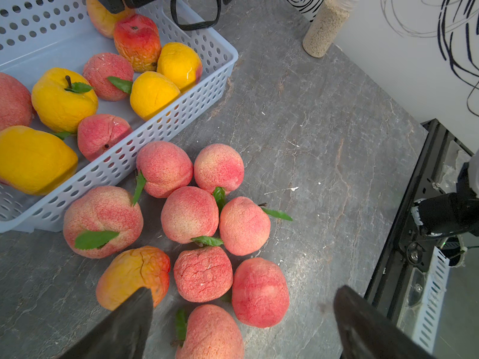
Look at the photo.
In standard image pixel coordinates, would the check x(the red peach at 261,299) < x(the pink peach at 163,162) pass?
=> no
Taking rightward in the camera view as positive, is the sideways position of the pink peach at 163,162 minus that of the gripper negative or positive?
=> negative
